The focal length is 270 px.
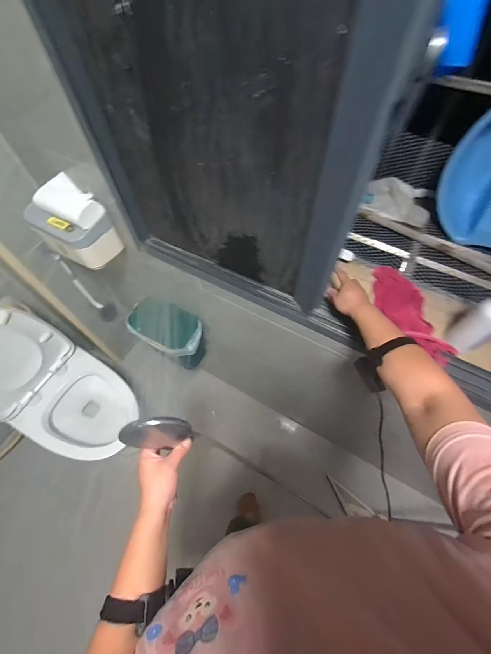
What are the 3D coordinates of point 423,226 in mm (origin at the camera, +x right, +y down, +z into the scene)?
(626, -354, 965)

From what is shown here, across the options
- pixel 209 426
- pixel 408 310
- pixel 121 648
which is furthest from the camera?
pixel 209 426

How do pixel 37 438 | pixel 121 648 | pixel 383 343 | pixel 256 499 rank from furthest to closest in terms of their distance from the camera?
pixel 256 499 → pixel 37 438 → pixel 383 343 → pixel 121 648

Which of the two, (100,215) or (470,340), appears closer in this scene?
(470,340)

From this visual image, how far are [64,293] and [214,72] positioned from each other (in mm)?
1094

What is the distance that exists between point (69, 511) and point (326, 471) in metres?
1.280

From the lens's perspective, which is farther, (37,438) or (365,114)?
(37,438)

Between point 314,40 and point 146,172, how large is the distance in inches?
16.16

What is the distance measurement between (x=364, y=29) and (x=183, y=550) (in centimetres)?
173.7

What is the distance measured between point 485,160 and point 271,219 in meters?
0.738

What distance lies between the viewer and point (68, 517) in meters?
1.312

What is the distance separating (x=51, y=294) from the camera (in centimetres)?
112.8

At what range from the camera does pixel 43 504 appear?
129.9 centimetres

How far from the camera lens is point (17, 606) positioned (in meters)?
1.129

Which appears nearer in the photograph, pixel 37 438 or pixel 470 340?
pixel 470 340

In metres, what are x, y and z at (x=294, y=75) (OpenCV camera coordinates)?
(0.059, -0.300, 0.327)

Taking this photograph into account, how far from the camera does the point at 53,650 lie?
110.1 centimetres

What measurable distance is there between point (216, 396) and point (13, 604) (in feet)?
3.843

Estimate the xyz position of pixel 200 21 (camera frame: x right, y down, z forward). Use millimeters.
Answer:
(-55, -368, 332)

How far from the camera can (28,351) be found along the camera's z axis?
3.524ft

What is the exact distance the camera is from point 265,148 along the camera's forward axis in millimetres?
417

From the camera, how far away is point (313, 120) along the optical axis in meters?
0.352

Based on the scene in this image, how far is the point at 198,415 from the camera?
1.570 metres
